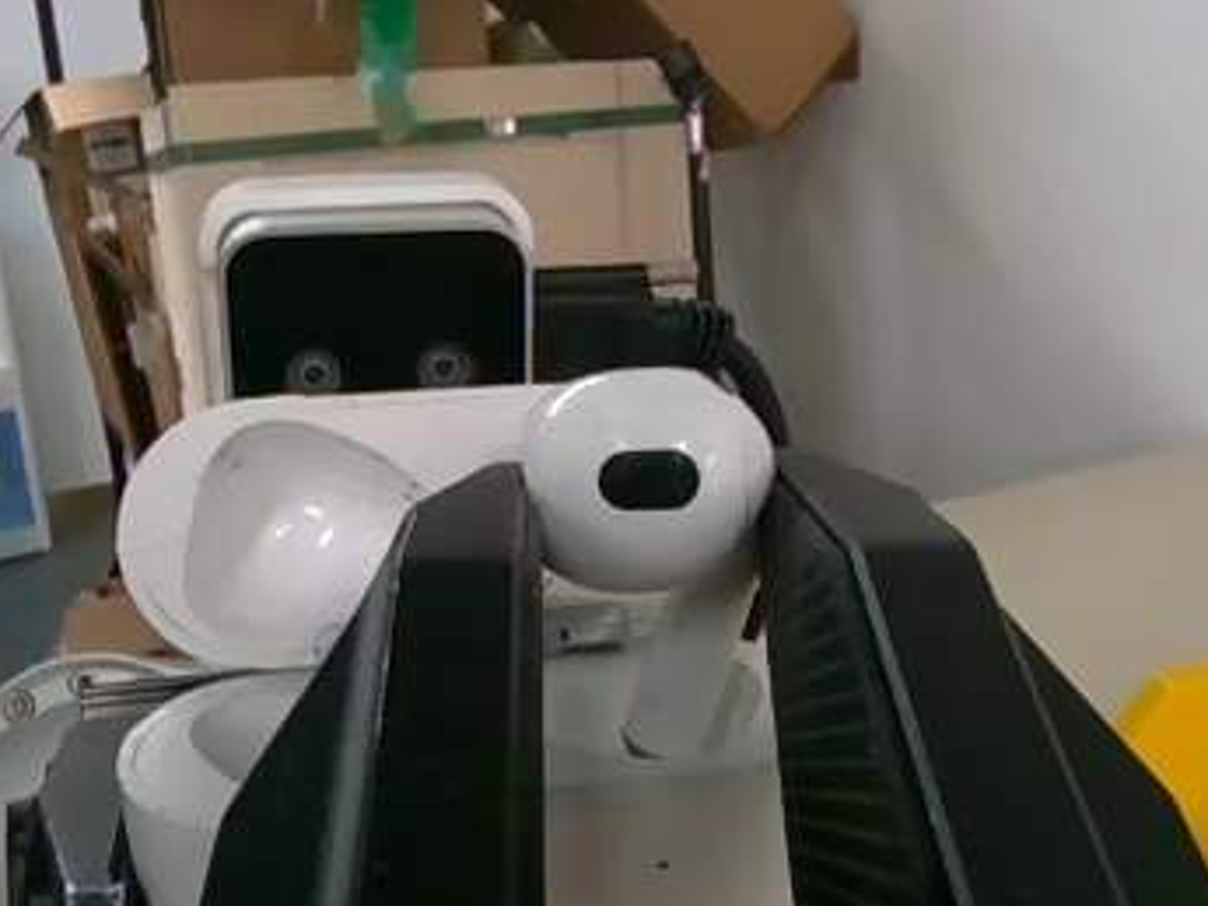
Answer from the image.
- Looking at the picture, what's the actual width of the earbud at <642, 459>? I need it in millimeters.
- 17 millimeters
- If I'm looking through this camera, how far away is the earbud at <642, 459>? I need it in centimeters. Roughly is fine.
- 9 centimeters
